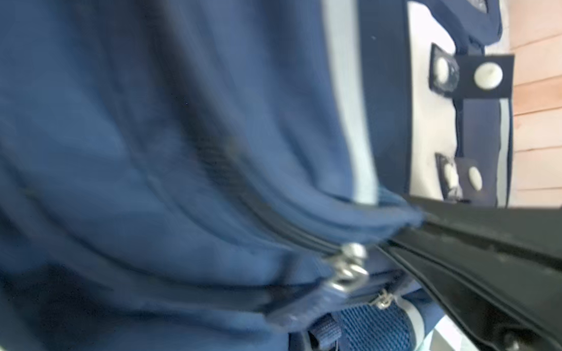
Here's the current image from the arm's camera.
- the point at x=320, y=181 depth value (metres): 0.070
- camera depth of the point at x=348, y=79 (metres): 0.075
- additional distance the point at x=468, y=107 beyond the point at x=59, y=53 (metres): 0.182
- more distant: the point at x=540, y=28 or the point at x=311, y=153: point at x=540, y=28
